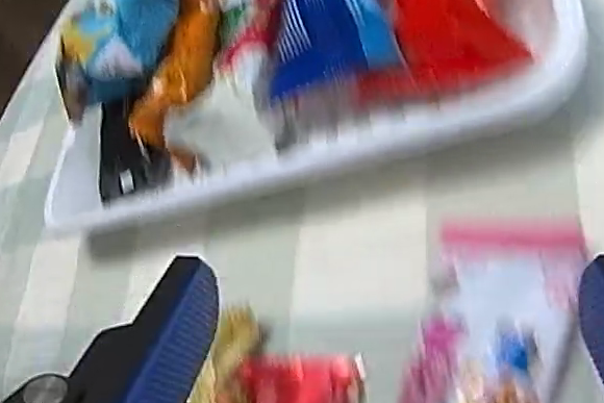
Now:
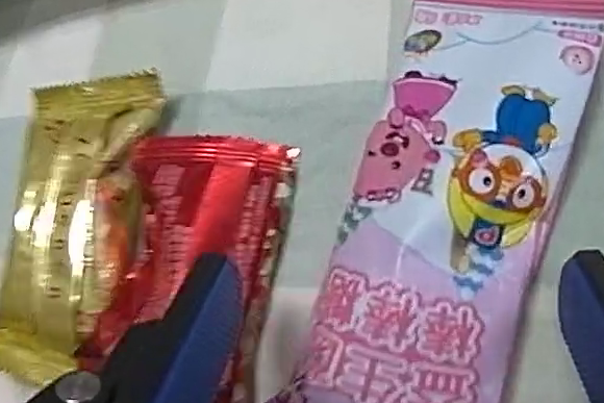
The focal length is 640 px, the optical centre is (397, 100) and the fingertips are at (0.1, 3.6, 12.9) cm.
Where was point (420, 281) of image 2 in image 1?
out of view
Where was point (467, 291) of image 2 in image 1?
out of view
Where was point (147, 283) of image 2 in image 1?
out of view
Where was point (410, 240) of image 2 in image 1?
out of view
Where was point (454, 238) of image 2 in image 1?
out of view
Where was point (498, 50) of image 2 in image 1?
[498, 288]
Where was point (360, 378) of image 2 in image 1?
out of view
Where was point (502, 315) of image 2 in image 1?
out of view
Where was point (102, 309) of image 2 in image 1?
out of view
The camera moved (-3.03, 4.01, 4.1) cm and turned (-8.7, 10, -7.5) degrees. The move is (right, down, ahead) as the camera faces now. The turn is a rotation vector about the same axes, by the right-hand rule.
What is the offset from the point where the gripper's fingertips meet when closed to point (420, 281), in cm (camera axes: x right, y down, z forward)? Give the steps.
Match in image 1: out of view, so can't triangulate
Depth ~ 11.7 cm
Right of the camera = (x - centre x) * depth / focal length = (420 - 397) * 11.7 / 640 = 0.4 cm
Down from the camera = (y - centre y) * depth / focal length = (281 - 100) * 11.7 / 640 = 3.3 cm
From the fingertips = (right, down, depth) - fingertips = (0.4, 3.3, 11.7) - (0.1, 3.6, 12.9) = (0.3, -0.3, -1.2) cm
Between the fingers? yes
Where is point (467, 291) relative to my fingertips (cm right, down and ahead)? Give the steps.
Match in image 1: out of view, so can't triangulate
Depth ~ 11.8 cm
Right of the camera ~ 1.3 cm
Down from the camera ~ 3.7 cm
From the fingertips = (right, down, depth) - fingertips = (1.3, 3.7, 11.8) - (0.1, 3.6, 12.9) = (1.2, 0.1, -1.1) cm
Between the fingers? yes
